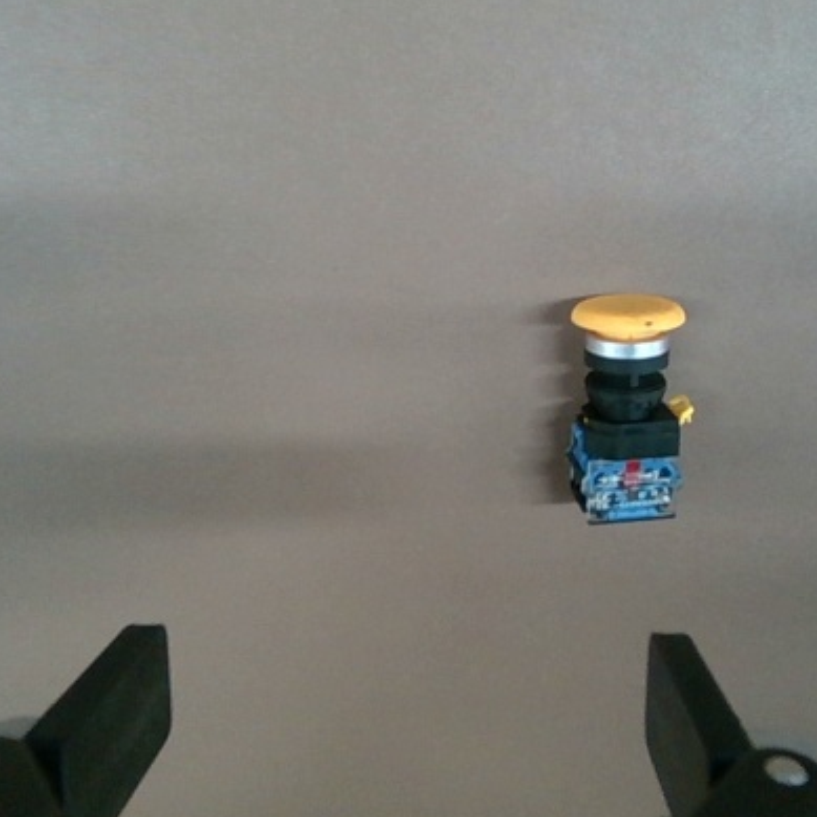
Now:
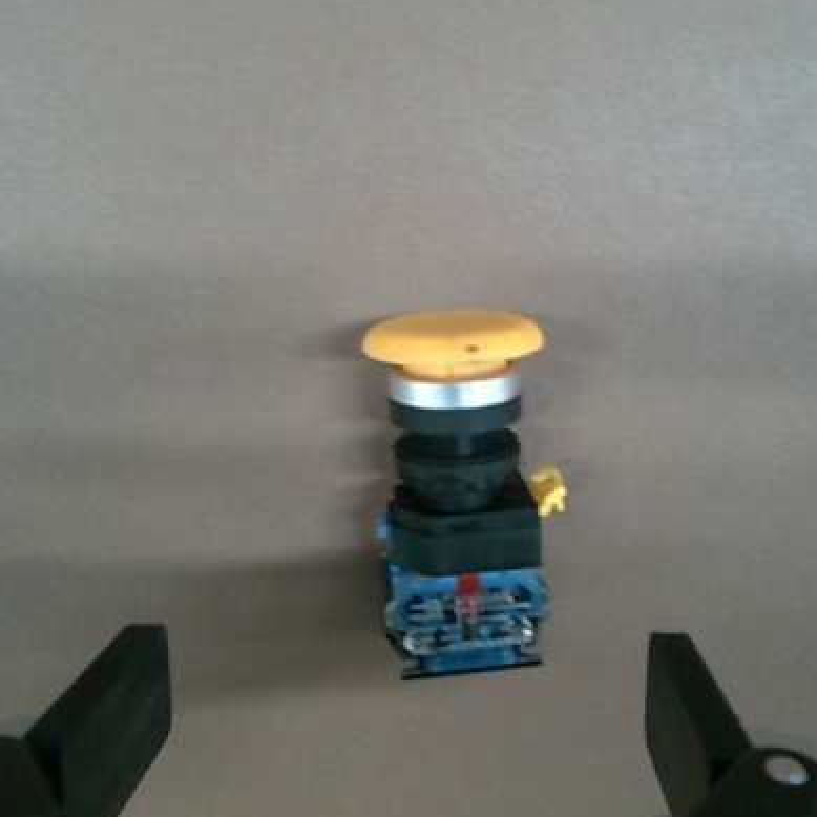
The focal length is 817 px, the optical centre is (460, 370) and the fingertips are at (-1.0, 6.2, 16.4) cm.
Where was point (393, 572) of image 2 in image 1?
[585, 457]
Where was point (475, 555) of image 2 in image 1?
[638, 448]
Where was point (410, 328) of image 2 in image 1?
[603, 308]
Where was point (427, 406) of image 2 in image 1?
[612, 356]
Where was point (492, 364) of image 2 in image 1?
[656, 332]
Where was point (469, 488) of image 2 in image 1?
[637, 407]
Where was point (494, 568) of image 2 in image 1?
[649, 456]
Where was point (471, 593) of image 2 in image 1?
[634, 471]
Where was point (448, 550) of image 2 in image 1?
[621, 444]
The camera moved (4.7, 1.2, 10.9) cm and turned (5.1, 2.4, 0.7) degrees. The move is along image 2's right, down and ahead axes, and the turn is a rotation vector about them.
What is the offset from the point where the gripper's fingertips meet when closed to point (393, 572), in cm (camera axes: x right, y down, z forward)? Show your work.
Same point in image 1: (585, 457)
Lens distortion: small
With the camera's turn undone = (585, 457) rotated by (-5.1, -2.4, -0.7) degrees = (553, 529)
Disparity in x = 553 - 393 = 160 px
Pixels from centre = 553 - 460 = 93 px
Depth = (focal length · move right - pixels from centre · move ahead) / disparity = (817 · 4.7 - 93 · 10.9) / 160 = (3839.9 - 1013.7) / 160 = 2826.2 / 160 = 17.7 cm
Right of the camera = (x - centre x) · depth / focal length = (393 - 460) · 17.7 / 817 = -1.5 cm
Down from the camera = (y - centre y) · depth / focal length = (572 - 370) · 17.7 / 817 = 4.4 cm
Offset = (right, down, depth) - fingertips = (-1.5, 4.4, 17.7) - (-1.0, 6.2, 16.4) = (-0.5, -1.8, 1.3) cm
Is that point where the fingertips would close? maybe
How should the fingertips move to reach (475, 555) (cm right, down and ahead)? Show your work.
Same point in image 1: (638, 448)
Lens distortion: small
With the camera's turn undone = (638, 448) rotated by (-5.1, -2.4, -0.7) degrees = (606, 519)
Disparity in x = 606 - 475 = 131 px
Pixels from centre = 606 - 460 = 146 px
Depth = (focal length · move right - pixels from centre · move ahead) / disparity = (817 · 4.7 - 146 · 10.9) / 131 = (3839.9 - 1591.4) / 131 = 2248.5 / 131 = 17.2 cm
Right of the camera = (x - centre x) · depth / focal length = (475 - 460) · 17.2 / 817 = 0.3 cm
Down from the camera = (y - centre y) · depth / focal length = (555 - 370) · 17.2 / 817 = 3.9 cm
Offset = (right, down, depth) - fingertips = (0.3, 3.9, 17.2) - (-1.0, 6.2, 16.4) = (1.3, -2.3, 0.8) cm
Is that point where the fingertips would close? no
